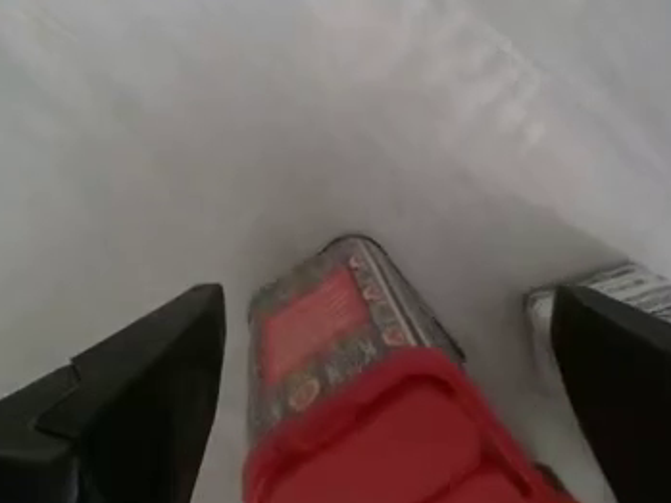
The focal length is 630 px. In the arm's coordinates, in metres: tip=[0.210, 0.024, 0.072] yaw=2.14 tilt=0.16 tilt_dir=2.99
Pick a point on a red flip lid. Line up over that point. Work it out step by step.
Red flip lid: pixel (366, 404)
Where the gripper would land: (340, 206)
Gap right in the picture ~ -0.006 m, ignoring height (the point only appears right of the landing spot because of the viewpoint)
Gap up in the picture ~ -0.014 m
Picture right, in the arm's axes = (cos(yaw), sin(yaw)) = (cos(2.14), sin(2.14)) = (-0.539, 0.842)
Picture up, in the arm's axes = (-sin(yaw), cos(yaw)) = (-0.842, -0.539)
Move = gap right * picture right + gap up * picture up = -0.006 * (-0.539, 0.842) + (-0.014) * (-0.842, -0.539) = (0.015, 0.002) m
Goal = tip + move = (0.210, 0.024) + (0.015, 0.002) = (0.225, 0.026) m
Length of the move = sqrt(0.015**2 + 0.002**2) = 0.015 m
Already lined up (within 0.02 m)? 0.015 < 0.02, so yes
